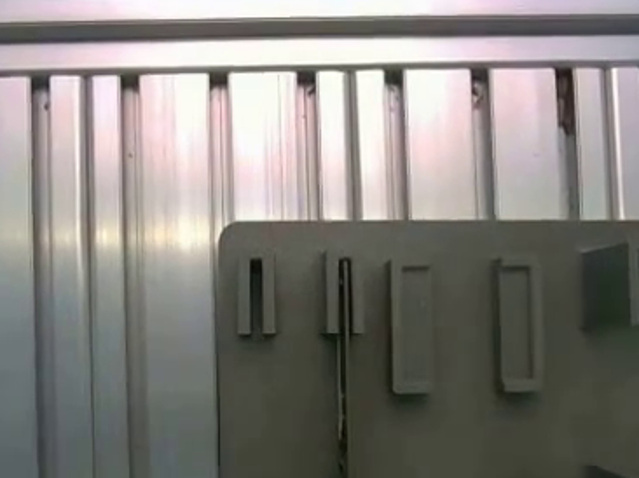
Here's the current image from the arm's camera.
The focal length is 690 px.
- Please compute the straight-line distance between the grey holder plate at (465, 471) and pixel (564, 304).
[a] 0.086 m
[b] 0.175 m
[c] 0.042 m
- a
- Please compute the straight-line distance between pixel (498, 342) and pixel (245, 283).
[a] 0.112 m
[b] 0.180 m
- a
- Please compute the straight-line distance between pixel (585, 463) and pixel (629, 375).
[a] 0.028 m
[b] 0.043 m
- b
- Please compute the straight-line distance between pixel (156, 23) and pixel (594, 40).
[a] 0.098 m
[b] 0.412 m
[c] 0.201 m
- c
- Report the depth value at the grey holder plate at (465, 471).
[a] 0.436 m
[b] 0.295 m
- b
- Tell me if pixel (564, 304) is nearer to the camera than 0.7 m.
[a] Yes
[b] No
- a
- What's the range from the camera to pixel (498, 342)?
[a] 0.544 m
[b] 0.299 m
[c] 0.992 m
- b
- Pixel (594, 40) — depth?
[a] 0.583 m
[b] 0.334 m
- b
